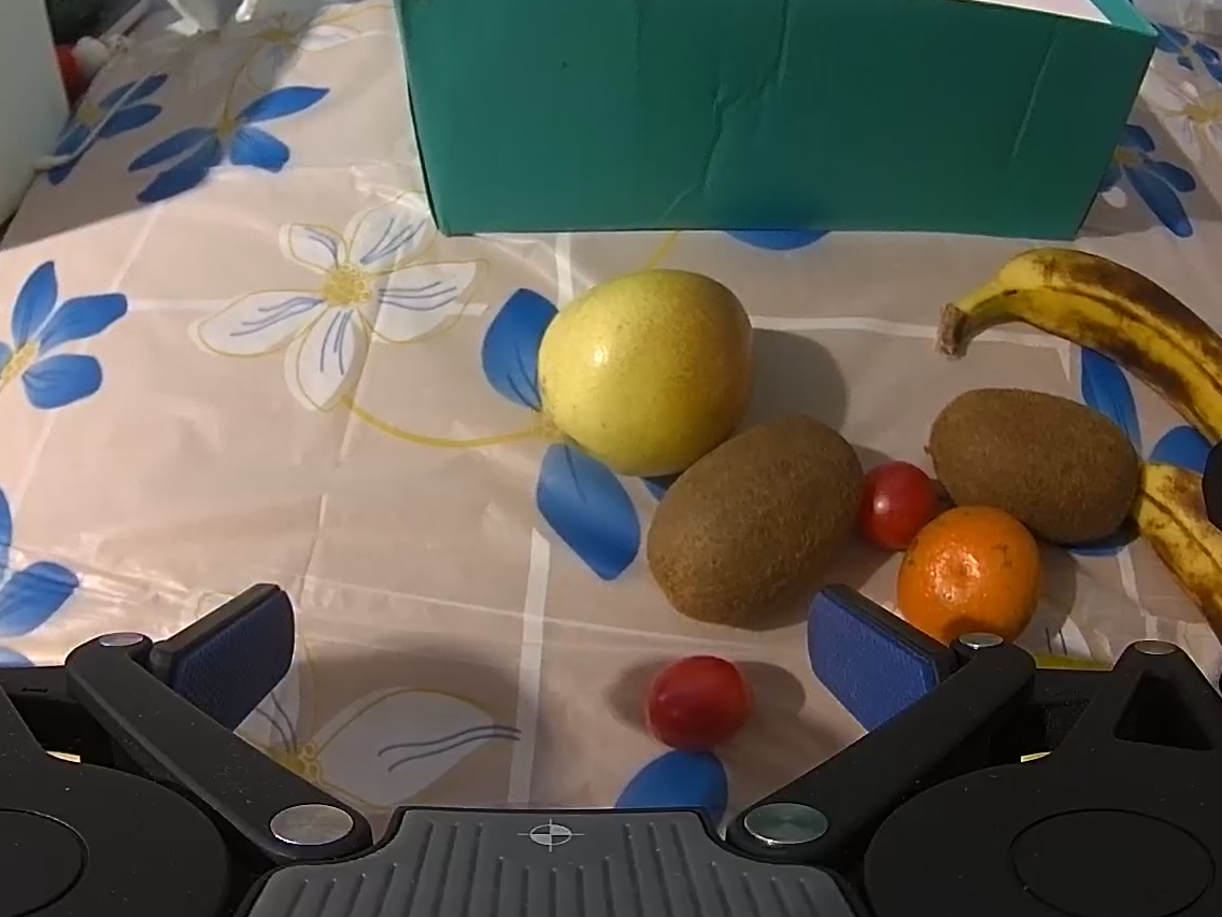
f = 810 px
If a printer prints this photo starting from its top edge, which of the yellow pear or the orange at <972, 567> gets printed first? Format: JSON
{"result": "the yellow pear"}

A snug case is made for the yellow pear and another for the teal-rimmed cardboard box at <650, 28>. Which case should the gripper reach for to store the teal-rimmed cardboard box at <650, 28>, the smaller box or the bigger box? Format: JSON
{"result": "the bigger box"}

In a horizontally flipped copy of this photo, is the little red tomato at <900, 499> to the left or right of the yellow pear? Format: JSON
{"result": "left"}

If the two objects switched spots, which would shift left in the camera's view, the little red tomato at <900, 499> or the yellow pear? Format: JSON
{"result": "the little red tomato"}

Which would hide a larger part of the camera image when carried close to the lens, the teal-rimmed cardboard box at <650, 28> or the yellow pear? Format: JSON
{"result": "the teal-rimmed cardboard box"}

If the items were listed from top to bottom as they appear in the image, would the yellow pear come after the orange at <972, 567>? Format: JSON
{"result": "no"}

